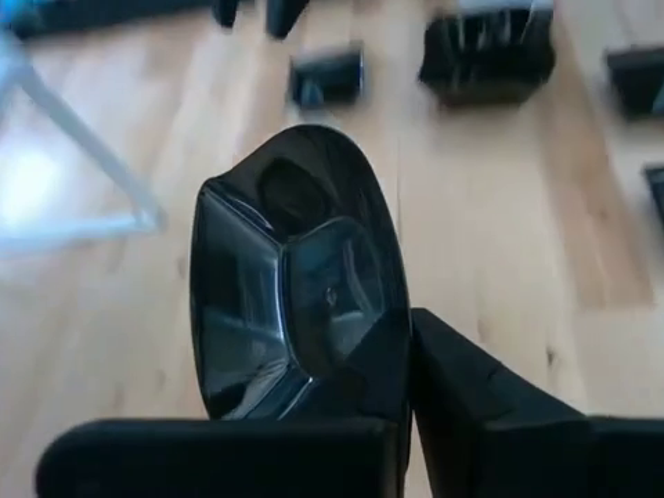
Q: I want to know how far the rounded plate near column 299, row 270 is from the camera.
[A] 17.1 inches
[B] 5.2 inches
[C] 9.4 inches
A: [B] 5.2 inches
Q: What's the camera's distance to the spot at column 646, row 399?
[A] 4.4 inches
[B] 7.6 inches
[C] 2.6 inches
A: [B] 7.6 inches
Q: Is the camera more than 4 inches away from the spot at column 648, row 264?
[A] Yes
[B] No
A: [A] Yes
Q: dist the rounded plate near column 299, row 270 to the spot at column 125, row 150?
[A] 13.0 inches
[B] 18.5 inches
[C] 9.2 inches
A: [A] 13.0 inches
